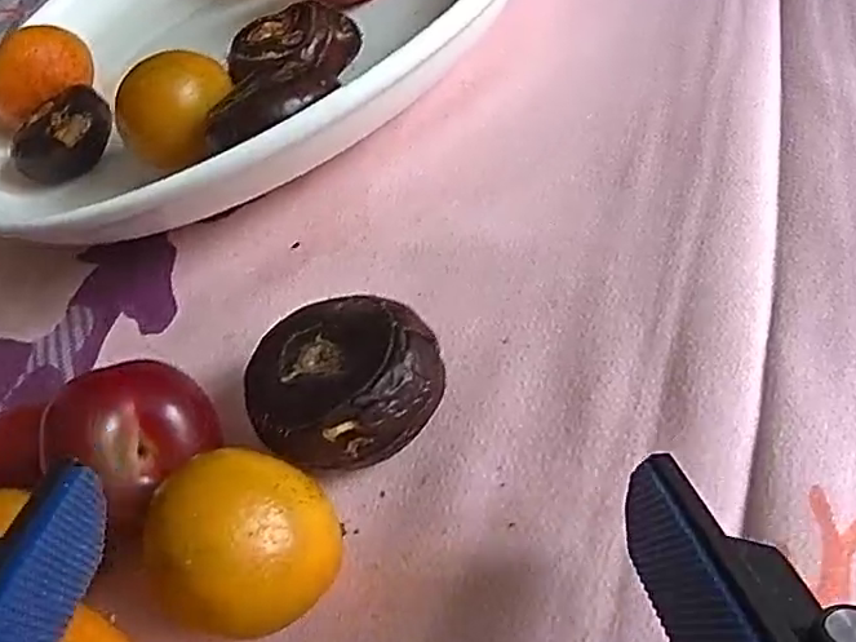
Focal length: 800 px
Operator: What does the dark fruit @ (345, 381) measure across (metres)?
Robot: 0.042 metres
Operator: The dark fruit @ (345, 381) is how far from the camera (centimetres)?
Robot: 15.5 centimetres
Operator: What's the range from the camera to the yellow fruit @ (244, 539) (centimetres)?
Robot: 13.0 centimetres
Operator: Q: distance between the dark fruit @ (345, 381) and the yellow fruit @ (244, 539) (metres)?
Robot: 0.038 metres
